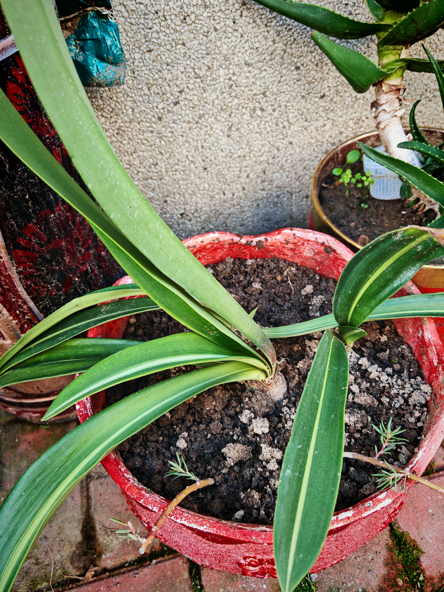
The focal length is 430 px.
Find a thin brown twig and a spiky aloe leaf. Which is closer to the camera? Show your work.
Thin brown twig: pixel (170, 509), depth ≈ 30.3 cm
Spiky aloe leaf: pixel (350, 63), depth ≈ 43.9 cm
Depths: 30.3 < 43.9
Closer to the camera: thin brown twig
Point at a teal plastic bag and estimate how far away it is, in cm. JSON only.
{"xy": [97, 51], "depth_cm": 44.9}
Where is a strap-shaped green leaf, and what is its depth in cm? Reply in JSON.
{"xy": [145, 365], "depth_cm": 33.1}
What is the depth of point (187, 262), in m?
0.292
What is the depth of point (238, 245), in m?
0.522
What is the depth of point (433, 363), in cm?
41.0
